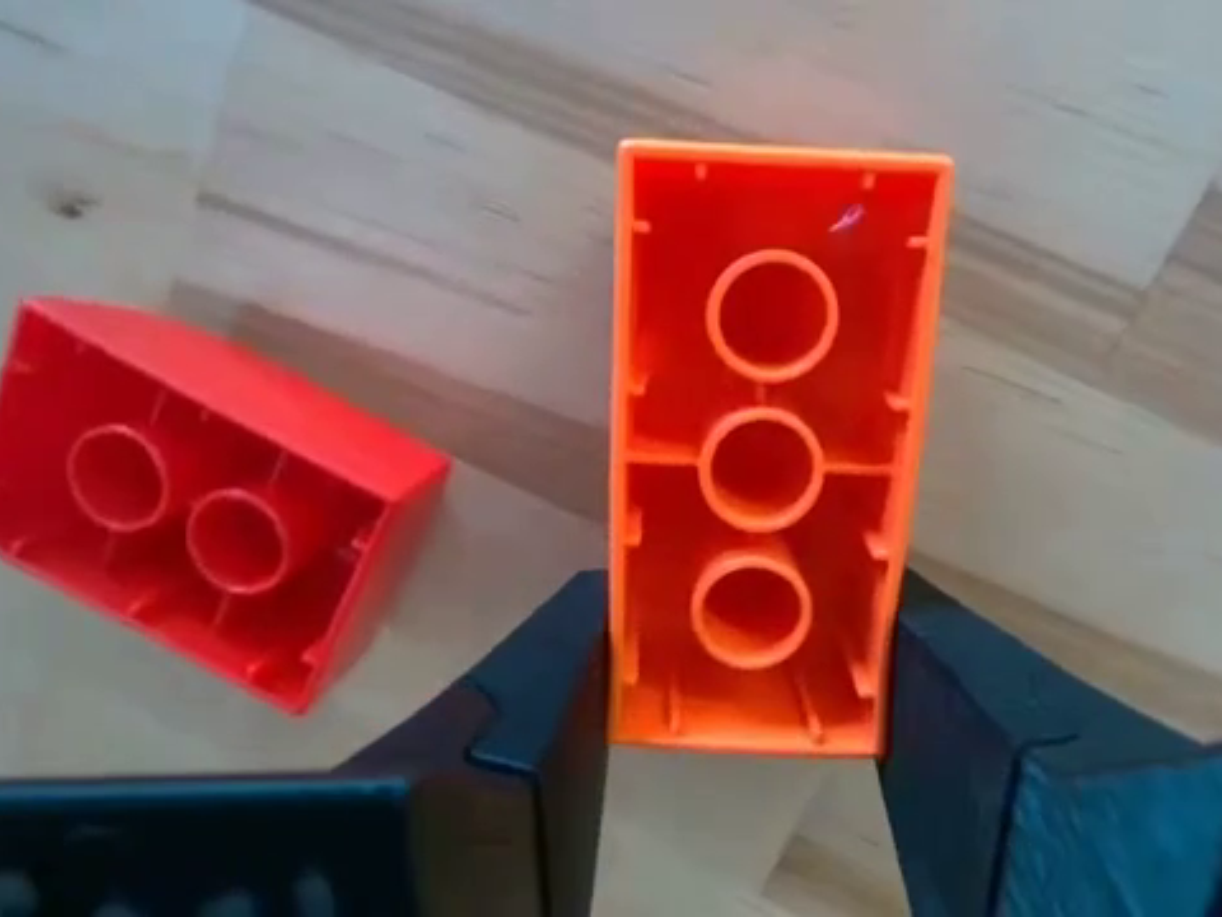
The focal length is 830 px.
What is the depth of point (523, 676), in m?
0.075
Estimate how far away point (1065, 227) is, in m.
0.092
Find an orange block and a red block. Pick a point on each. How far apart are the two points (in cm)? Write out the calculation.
Orange block: pixel (777, 238), depth ≈ 8.5 cm
Red block: pixel (189, 487), depth ≈ 9.2 cm
Gap across the image ≈ 7.0 cm
Depth gap = 9.2 − 8.5 = 0.7 cm
Straight-line distance = √(gap across the image² + depth gap²) = √(7.0² + 0.7²) = 7.0 cm
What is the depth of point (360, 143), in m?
0.097
